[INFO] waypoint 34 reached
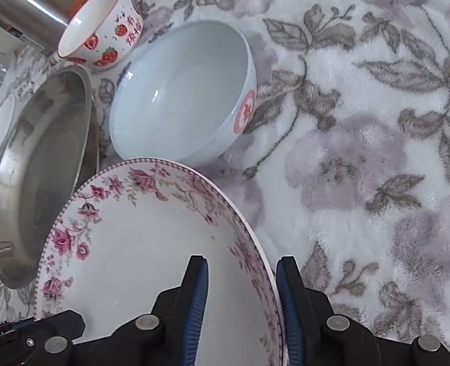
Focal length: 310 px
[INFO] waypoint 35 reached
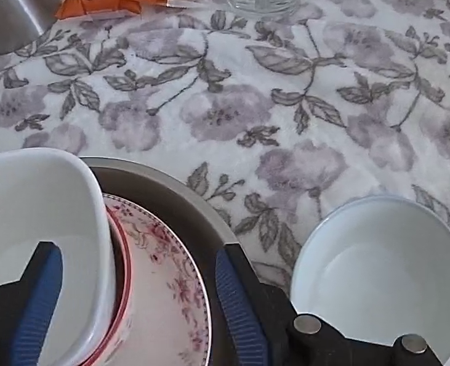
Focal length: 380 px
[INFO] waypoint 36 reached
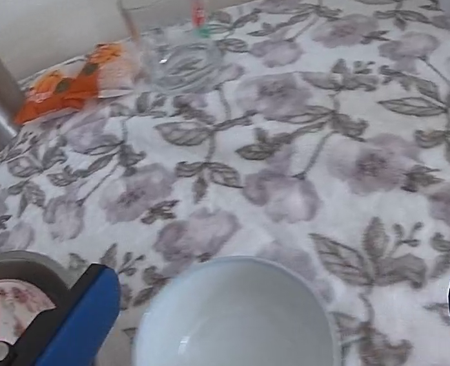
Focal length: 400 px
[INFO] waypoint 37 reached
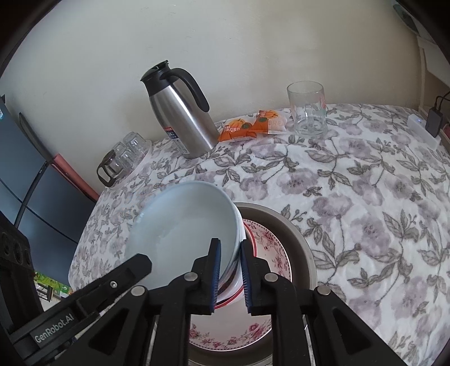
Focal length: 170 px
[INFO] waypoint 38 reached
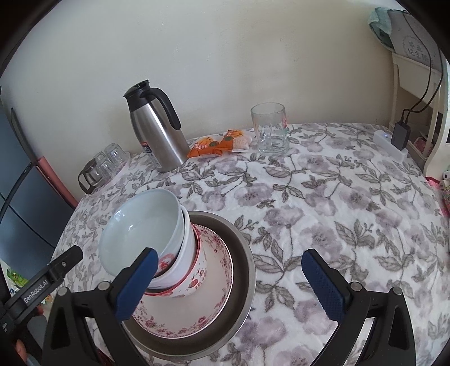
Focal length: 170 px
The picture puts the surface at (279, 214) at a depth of 29.8 centimeters.
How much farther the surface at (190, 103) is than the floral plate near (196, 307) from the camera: 32.2 centimeters.
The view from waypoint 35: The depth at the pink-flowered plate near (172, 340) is 19.9 centimeters.
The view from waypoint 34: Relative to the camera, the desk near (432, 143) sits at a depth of 15.0 centimeters.
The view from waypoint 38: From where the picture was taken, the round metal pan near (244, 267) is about 19.9 centimeters away.
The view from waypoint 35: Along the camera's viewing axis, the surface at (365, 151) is 29.2 centimeters out.
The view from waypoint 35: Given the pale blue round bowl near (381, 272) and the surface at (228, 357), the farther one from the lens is the pale blue round bowl near (381, 272).
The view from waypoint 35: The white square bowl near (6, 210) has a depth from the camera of 16.8 centimeters.
